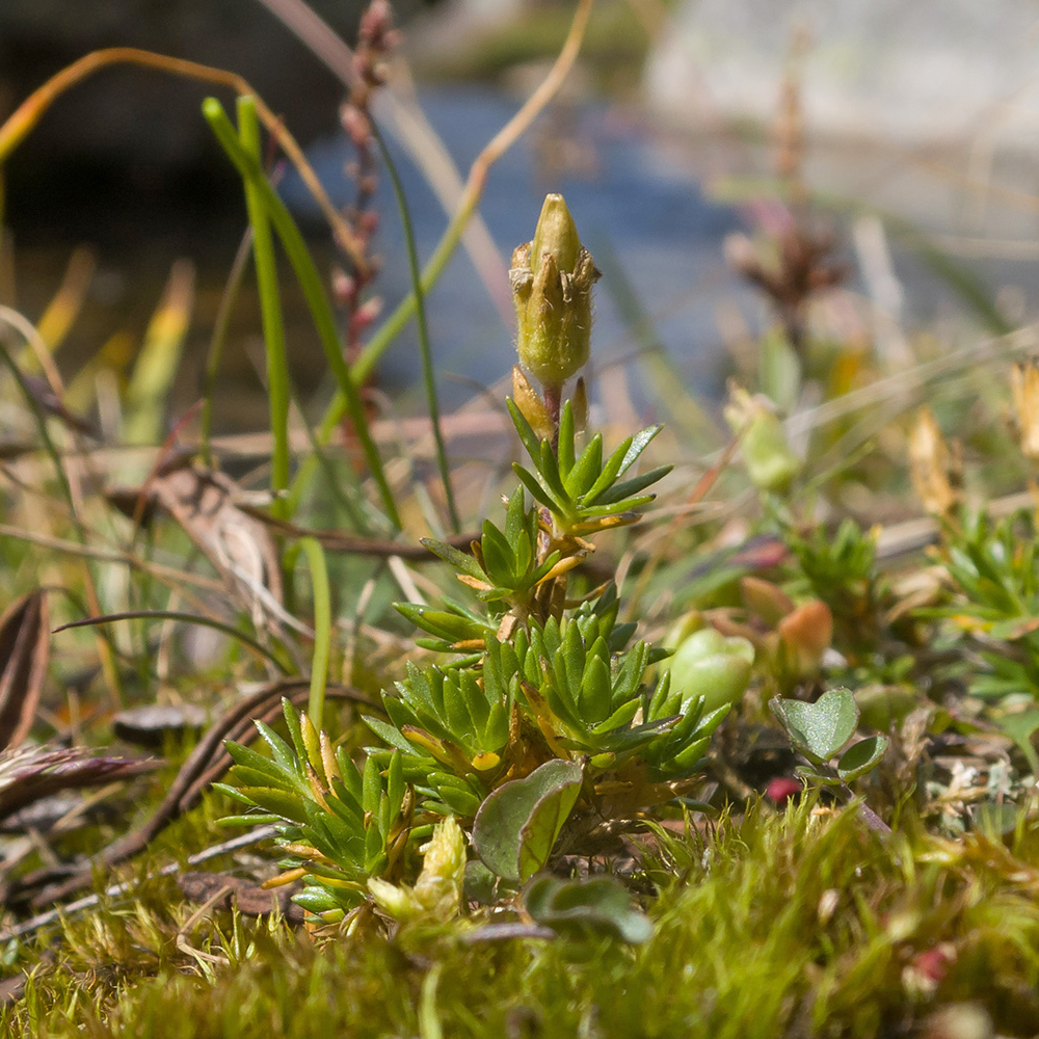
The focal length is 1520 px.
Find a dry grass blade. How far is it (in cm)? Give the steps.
Pixel: (218, 534)
Endpoints: (161, 472), (310, 633)
Span in the image = sqrt((310 - 161)^2 + (633 - 472)^2) = 219 px
Actual span: about 1.4 cm
Depth = focal length * actual span / span in the image = 1520 * 1.4 / 219 = 9.7 cm
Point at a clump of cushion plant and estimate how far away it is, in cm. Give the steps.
Pixel: (505, 668)
Endpoints: (406, 912), (593, 268)
Span in the image = sqrt((593 - 406)^2 + (912 - 268)^2) = 671 px
Actual span: about 2.9 cm
Depth = focal length * actual span / span in the image = 1520 * 2.9 / 671 = 6.6 cm
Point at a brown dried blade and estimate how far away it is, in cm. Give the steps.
Pixel: (188, 780)
Endpoints: (35, 905), (352, 687)
Span in the image = sqrt((352 - 35)^2 + (905 - 687)^2) = 385 px
Actual span: about 2.0 cm
Depth = focal length * actual span / span in the image = 1520 * 2.0 / 385 = 7.9 cm
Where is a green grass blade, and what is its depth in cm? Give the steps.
Pixel: (312, 300)
Endpoints: (214, 98), (398, 526)
Span in the image = sqrt((398 - 214)^2 + (526 - 98)^2) = 466 px
Actual span: about 2.7 cm
Depth = focal length * actual span / span in the image = 1520 * 2.7 / 466 = 8.8 cm
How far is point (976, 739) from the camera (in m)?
0.081
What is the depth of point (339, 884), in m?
0.065
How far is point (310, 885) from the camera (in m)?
0.067
